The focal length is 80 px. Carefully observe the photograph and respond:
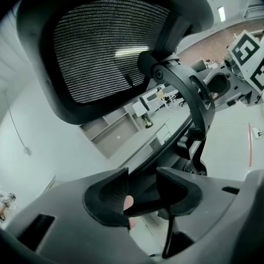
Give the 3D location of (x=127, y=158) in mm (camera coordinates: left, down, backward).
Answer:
(47, 263, -768)

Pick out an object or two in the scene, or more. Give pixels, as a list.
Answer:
- backrest (106,52)

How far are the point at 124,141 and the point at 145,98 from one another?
12.793 feet

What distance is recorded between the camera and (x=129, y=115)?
1.11 metres

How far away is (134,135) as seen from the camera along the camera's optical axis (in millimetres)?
1163

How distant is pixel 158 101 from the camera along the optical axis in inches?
172.02

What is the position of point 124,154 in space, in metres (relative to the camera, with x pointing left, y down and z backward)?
(0.095, 0.258, -0.882)

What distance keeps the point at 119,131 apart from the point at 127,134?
0.13 meters

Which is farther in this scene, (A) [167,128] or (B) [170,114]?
(B) [170,114]

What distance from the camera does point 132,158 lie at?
775mm

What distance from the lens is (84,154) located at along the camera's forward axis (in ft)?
3.02

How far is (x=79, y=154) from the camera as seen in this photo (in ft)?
2.92

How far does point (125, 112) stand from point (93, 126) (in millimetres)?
475

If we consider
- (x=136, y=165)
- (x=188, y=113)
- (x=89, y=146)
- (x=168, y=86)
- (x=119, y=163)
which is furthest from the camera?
(x=168, y=86)

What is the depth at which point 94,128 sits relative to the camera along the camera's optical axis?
984mm

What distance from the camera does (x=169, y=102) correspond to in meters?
3.78

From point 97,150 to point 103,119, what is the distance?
1.307 feet

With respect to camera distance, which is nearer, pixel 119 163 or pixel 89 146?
pixel 119 163
